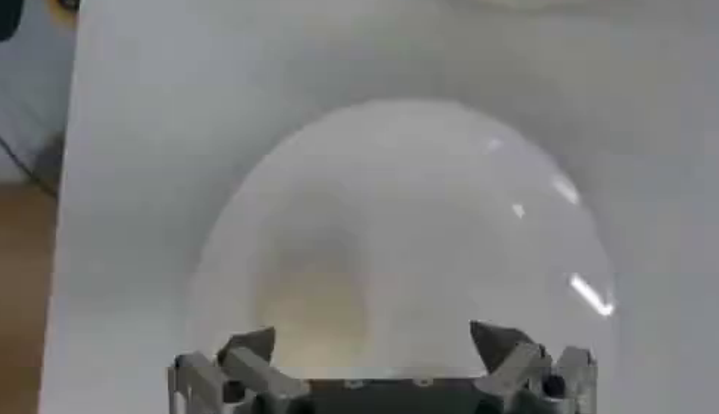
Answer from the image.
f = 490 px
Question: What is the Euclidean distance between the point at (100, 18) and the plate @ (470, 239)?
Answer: Around 29.9 cm.

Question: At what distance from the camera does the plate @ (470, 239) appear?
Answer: About 37.1 cm.

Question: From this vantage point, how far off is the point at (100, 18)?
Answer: The camera is 32.2 cm from the point at (100, 18).

